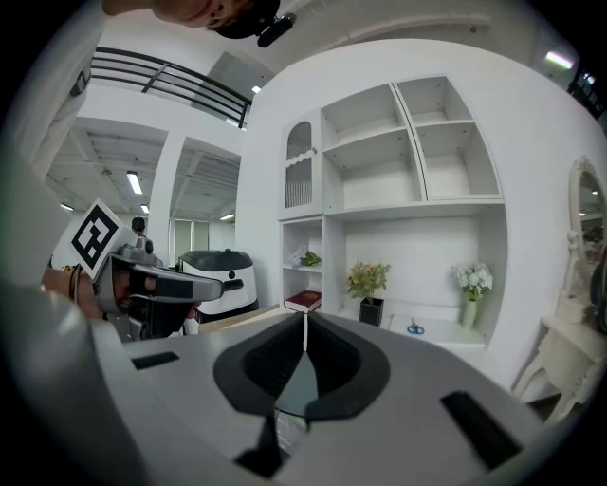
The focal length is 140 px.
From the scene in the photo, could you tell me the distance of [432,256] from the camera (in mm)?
555

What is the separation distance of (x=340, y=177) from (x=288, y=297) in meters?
0.783

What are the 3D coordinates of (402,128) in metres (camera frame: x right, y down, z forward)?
(0.379, -0.455, 0.414)

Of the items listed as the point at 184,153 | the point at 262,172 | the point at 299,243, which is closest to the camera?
the point at 299,243

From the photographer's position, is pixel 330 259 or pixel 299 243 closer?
pixel 330 259

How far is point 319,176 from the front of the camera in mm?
632

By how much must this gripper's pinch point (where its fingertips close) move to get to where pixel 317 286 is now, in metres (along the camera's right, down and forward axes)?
(0.077, 0.233, 0.826)

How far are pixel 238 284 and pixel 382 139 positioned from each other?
121.2 cm

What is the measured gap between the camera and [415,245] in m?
0.603

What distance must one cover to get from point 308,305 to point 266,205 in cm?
99.7

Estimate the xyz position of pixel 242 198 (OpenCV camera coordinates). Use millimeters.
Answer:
(-794, -549, 1636)

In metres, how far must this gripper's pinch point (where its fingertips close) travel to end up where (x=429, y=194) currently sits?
0.551

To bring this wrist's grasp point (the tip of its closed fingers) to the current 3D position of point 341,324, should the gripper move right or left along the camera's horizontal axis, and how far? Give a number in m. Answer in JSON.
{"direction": "right", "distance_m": 0.030}

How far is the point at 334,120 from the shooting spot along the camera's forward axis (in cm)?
71.7

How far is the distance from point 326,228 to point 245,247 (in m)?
1.203

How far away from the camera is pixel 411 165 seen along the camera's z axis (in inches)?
20.87

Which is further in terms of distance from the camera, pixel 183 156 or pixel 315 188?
pixel 183 156

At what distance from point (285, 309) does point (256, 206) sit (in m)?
1.085

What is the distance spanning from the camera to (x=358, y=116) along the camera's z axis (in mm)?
668

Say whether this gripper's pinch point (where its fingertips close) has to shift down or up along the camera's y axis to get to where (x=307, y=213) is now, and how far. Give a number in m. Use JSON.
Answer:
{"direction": "up", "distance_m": 0.197}

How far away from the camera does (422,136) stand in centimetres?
40.9

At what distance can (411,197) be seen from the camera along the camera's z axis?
0.608 metres

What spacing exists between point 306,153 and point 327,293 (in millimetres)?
717

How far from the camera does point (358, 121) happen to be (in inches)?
28.13

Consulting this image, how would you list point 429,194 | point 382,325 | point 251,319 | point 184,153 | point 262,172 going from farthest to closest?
1. point 184,153
2. point 262,172
3. point 251,319
4. point 382,325
5. point 429,194

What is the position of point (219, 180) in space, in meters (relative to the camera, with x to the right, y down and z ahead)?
(-1.932, -1.387, 2.744)

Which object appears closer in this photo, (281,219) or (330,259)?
(330,259)
